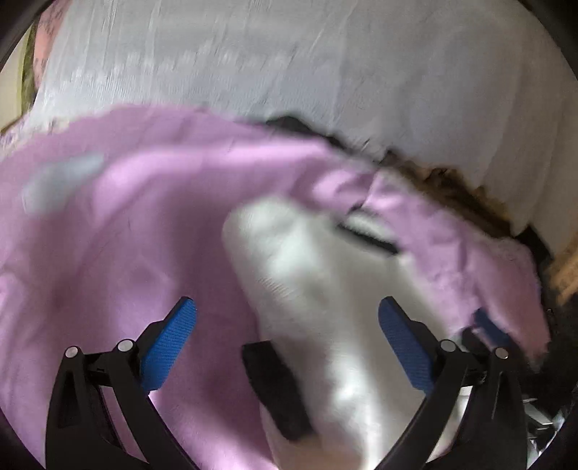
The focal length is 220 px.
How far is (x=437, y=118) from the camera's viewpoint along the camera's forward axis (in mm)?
392

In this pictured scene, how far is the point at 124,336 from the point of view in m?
0.105

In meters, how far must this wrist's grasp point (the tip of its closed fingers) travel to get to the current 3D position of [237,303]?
0.052

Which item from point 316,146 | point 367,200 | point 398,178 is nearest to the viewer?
point 367,200

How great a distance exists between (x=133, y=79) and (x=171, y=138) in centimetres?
34.6

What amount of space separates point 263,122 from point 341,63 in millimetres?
240

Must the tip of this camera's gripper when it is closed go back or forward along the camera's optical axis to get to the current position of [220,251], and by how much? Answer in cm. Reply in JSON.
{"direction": "forward", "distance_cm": 6.2}

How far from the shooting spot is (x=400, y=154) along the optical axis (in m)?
0.487

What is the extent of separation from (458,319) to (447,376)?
245mm

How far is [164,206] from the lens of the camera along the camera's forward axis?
201 millimetres

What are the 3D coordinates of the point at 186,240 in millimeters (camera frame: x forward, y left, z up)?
(185, 90, -3)

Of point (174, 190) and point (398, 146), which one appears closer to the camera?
point (174, 190)

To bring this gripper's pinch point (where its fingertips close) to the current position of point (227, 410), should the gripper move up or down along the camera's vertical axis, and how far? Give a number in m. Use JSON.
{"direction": "down", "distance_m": 0.071}

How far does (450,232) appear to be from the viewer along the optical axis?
349 mm

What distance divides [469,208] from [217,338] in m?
0.747

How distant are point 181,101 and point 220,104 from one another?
0.109 metres

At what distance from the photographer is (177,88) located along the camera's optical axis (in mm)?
416

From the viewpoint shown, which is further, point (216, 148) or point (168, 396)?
point (216, 148)

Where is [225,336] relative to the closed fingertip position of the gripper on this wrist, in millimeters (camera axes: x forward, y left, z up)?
(9, 42, -34)

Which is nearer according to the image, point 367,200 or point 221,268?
point 221,268

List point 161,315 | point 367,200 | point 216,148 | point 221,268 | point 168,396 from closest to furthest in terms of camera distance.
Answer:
point 168,396 < point 161,315 < point 221,268 < point 216,148 < point 367,200

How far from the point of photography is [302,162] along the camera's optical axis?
1.183 feet

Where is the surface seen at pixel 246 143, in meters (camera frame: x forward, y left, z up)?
(0.323, 0.064, 0.147)

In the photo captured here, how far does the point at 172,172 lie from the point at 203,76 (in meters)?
0.357

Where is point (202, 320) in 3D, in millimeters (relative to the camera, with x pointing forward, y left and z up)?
(141, 60, -59)

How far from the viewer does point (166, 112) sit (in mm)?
354

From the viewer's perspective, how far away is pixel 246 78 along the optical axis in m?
0.418
